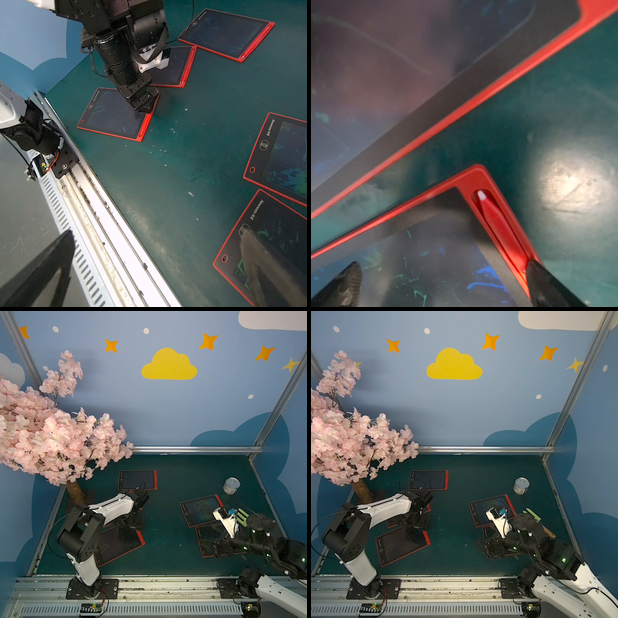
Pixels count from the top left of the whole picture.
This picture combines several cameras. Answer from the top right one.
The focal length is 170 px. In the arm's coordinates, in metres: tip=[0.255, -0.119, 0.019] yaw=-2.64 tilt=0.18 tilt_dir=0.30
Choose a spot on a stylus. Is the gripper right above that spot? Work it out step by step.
Stylus: at (499, 228)
Where the gripper would land: (446, 254)
Gap right in the picture ~ 0.027 m
Gap up in the picture ~ 0.023 m
Picture right, in the arm's axes = (cos(yaw), sin(yaw)) = (cos(-2.64), sin(-2.64)) = (-0.877, -0.481)
Picture up, in the arm's axes = (-sin(yaw), cos(yaw)) = (0.481, -0.877)
Move = gap right * picture right + gap up * picture up = 0.027 * (-0.877, -0.481) + 0.023 * (0.481, -0.877) = (-0.013, -0.033) m
Target = tip + move = (0.255, -0.119) + (-0.013, -0.033) = (0.242, -0.152) m
Distance to move = sqrt((-0.013)**2 + (-0.033)**2) = 0.035 m
Lined up (within 0.02 m)? 0.035 >= 0.02, so no
